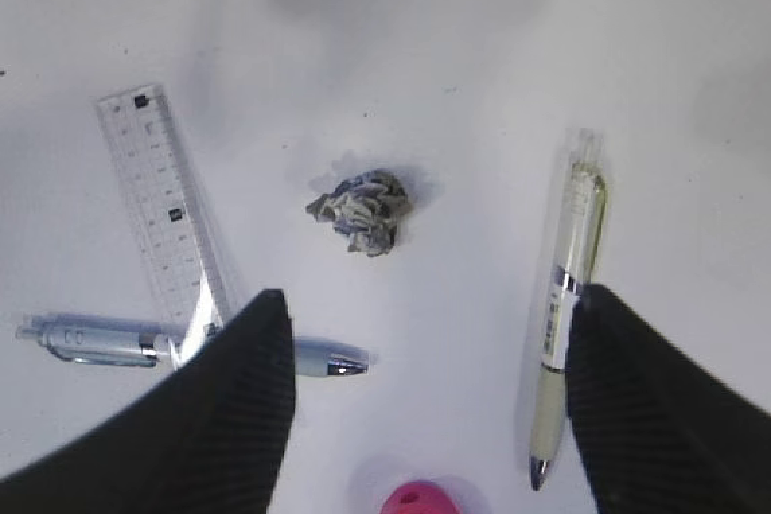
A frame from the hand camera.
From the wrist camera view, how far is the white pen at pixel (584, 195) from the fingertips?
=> 15.4 cm
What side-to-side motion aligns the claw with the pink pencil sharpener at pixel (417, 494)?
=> 0.3 cm left
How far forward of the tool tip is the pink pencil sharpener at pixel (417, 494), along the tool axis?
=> 9.6 cm
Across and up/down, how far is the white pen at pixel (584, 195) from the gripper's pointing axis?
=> 6.5 cm right / 4.6 cm down
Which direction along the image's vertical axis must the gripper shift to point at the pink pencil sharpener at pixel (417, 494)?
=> Down
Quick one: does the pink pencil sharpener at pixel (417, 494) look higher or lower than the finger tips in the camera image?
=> Lower
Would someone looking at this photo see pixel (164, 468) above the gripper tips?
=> No
